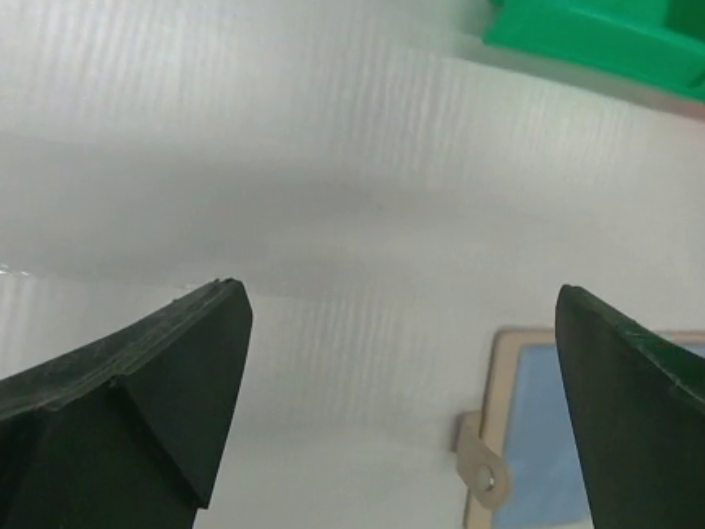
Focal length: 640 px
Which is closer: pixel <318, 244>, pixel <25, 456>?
pixel <25, 456>

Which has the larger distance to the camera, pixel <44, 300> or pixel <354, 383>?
pixel <354, 383>

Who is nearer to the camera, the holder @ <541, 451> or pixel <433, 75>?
pixel <433, 75>

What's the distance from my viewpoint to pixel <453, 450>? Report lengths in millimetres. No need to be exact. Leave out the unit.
306

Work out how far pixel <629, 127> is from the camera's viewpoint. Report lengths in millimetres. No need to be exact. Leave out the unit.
300

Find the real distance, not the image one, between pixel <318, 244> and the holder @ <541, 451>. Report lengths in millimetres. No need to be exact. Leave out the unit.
159

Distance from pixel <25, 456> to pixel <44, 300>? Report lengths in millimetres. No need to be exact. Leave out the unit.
181

